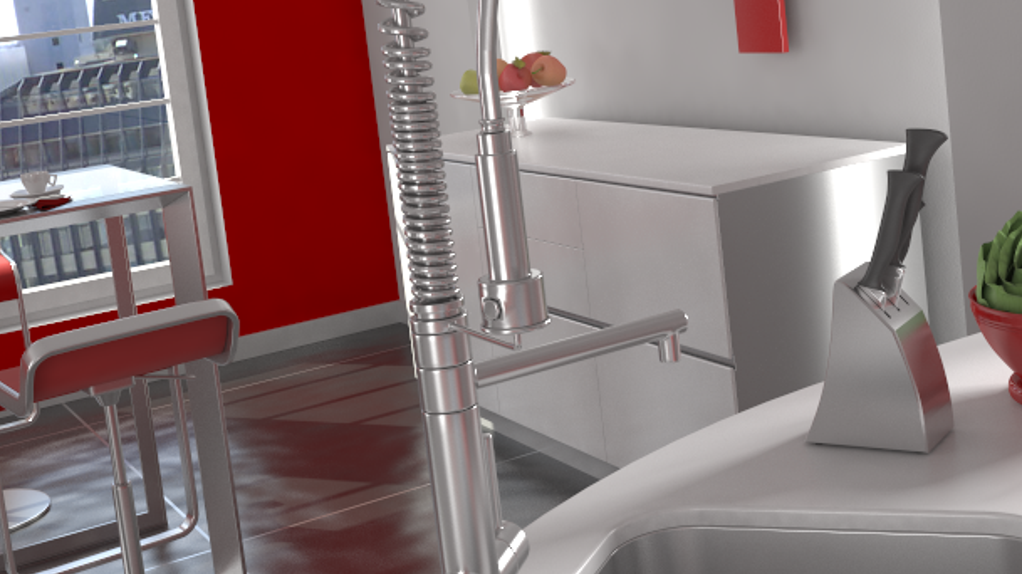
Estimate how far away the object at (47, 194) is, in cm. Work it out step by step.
Edges: (9, 195), (64, 191)
Real span ≈ 13.1 cm
Span in the image = √((64 - 9)² + (195 - 191)²) = 55 px
Focal length ≈ 1490 px
Depth = focal length × real span / span in the image = 1490 × 13.1 / 55 = 354.9 cm
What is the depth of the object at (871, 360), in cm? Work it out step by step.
Edges: (862, 267), (862, 448)
Real span ≈ 19.0 cm
Span in the image = 448 - 267 = 181 px
Depth = focal length × real span / span in the image = 1490 × 19.0 / 181 = 156.4 cm
